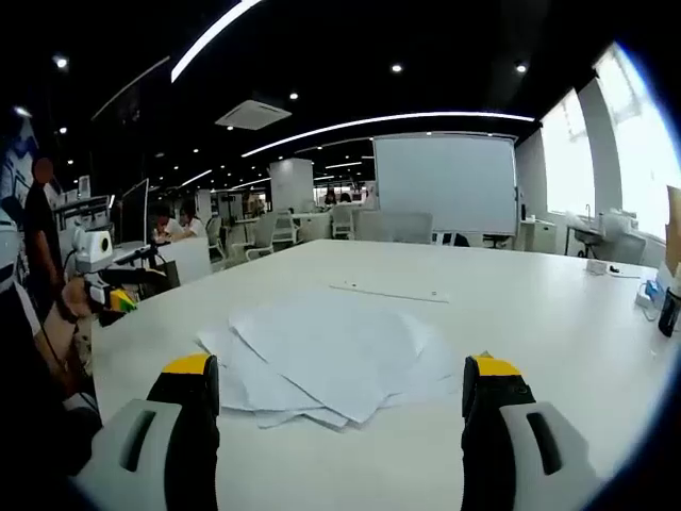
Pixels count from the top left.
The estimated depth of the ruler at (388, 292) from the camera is 0.512 metres.
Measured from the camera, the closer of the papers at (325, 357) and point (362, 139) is the papers at (325, 357).
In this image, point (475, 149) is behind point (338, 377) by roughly 0.775 metres.
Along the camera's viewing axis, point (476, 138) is 1.006 metres out.
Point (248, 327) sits 0.379 metres from the camera.
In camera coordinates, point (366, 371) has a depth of 0.262 metres.
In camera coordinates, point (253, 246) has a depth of 2.544 metres.
